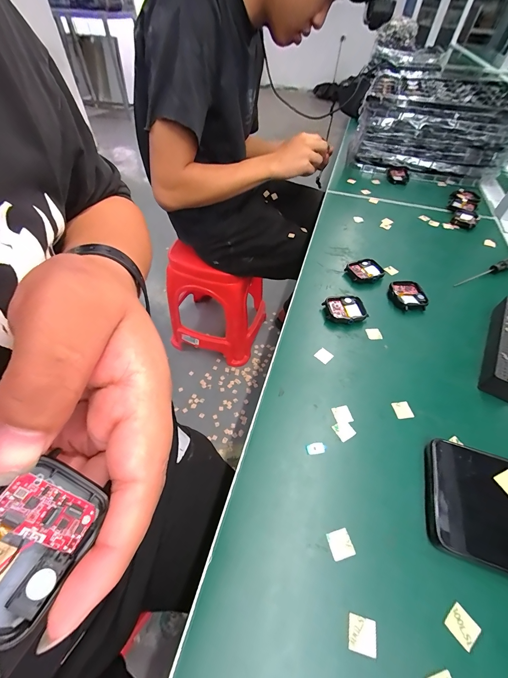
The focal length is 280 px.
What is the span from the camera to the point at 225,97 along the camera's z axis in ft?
1.809

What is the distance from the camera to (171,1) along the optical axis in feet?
1.382

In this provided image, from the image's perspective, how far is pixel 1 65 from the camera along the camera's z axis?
0.497 ft

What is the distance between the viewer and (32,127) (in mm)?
167

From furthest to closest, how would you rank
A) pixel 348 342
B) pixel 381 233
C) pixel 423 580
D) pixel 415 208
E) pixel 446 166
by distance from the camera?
pixel 446 166 > pixel 415 208 > pixel 381 233 > pixel 348 342 > pixel 423 580

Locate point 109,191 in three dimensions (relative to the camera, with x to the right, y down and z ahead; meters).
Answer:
(-0.145, -0.148, 0.278)

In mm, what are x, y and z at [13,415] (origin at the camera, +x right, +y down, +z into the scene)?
(-76, 24, 87)

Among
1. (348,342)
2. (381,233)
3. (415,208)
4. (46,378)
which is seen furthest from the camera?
(415,208)

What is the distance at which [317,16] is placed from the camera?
0.531 m

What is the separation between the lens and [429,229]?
464mm

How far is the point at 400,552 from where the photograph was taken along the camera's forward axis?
189mm

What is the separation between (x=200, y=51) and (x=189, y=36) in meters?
0.026

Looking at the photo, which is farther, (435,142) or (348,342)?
(435,142)

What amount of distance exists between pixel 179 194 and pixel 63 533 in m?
0.613

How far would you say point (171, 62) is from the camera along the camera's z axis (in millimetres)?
444

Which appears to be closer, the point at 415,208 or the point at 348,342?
the point at 348,342

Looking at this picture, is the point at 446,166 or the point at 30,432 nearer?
the point at 30,432

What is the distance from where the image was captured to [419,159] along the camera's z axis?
1.853 feet

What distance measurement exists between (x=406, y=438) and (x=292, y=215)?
697 millimetres

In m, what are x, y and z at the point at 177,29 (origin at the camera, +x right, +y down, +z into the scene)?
(-0.118, -0.478, 0.428)

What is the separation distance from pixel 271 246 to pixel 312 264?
1.255 feet

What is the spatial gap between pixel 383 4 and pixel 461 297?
598mm

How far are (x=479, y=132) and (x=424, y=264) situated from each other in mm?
334
